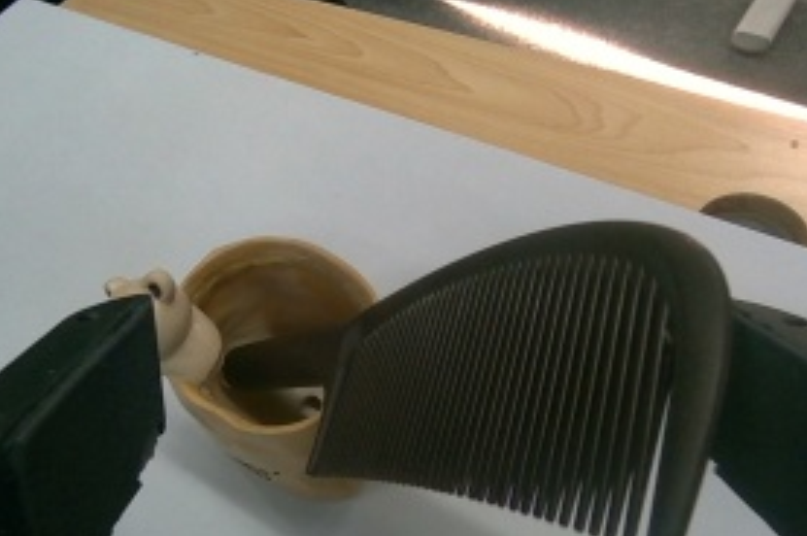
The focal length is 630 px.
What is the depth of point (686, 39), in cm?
126.9
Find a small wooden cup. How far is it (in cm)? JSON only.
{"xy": [272, 289], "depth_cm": 24.2}
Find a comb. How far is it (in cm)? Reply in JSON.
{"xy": [522, 383], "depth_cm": 10.3}
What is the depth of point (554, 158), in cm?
34.5
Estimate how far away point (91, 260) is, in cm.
33.8
